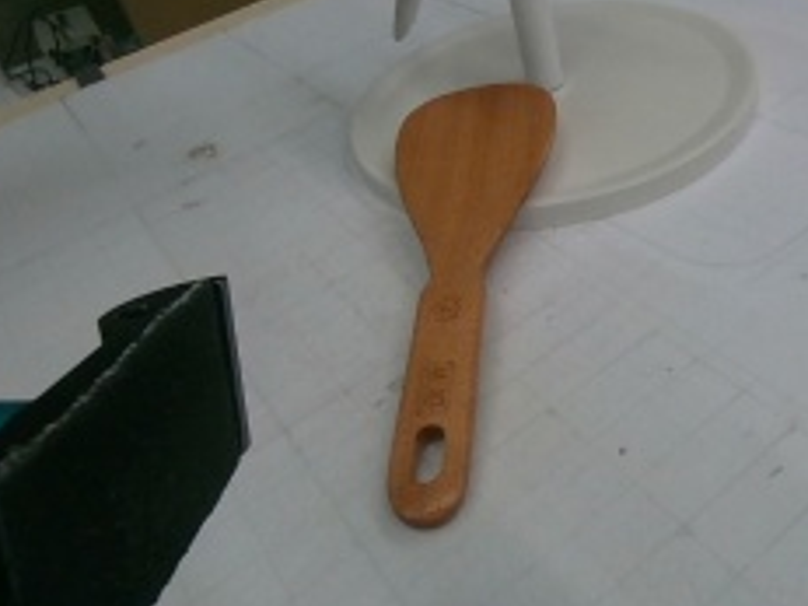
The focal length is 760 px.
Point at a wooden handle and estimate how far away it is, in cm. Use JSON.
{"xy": [424, 467], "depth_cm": 23.4}
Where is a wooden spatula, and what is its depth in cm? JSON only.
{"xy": [477, 134], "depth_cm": 34.5}
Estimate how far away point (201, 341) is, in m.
0.081
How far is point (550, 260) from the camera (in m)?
0.304
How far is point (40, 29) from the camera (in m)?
2.194
